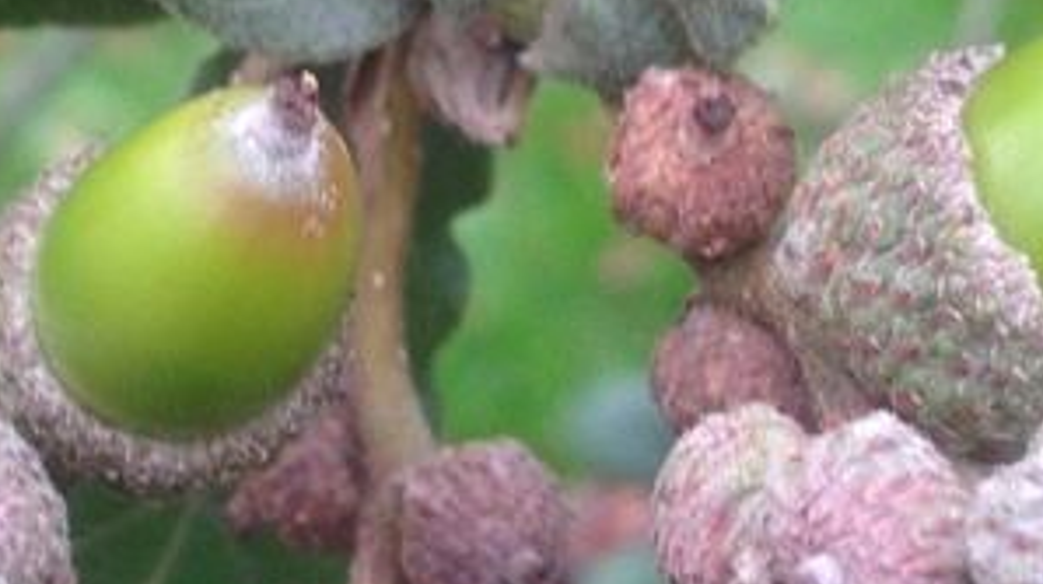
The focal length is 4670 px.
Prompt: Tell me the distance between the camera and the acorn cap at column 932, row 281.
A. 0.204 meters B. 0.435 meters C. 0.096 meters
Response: A.

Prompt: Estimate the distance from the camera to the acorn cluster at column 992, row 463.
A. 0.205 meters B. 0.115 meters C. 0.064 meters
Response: A.

